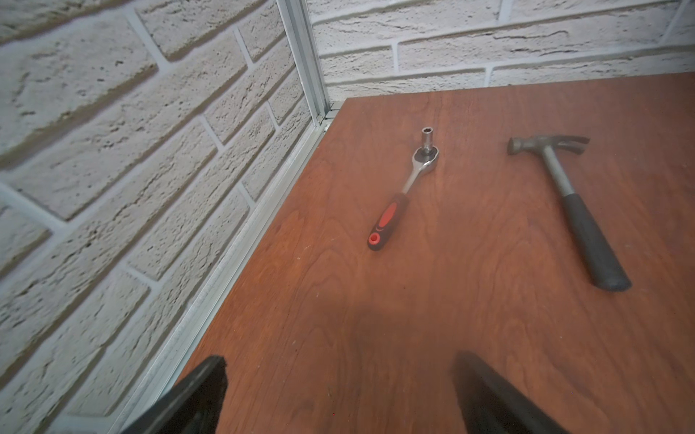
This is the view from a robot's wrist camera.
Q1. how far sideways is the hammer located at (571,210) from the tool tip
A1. right by 19.5 centimeters

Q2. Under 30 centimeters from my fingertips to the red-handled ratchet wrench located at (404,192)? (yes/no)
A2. yes

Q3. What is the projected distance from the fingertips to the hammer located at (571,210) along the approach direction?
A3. approx. 12.7 centimeters

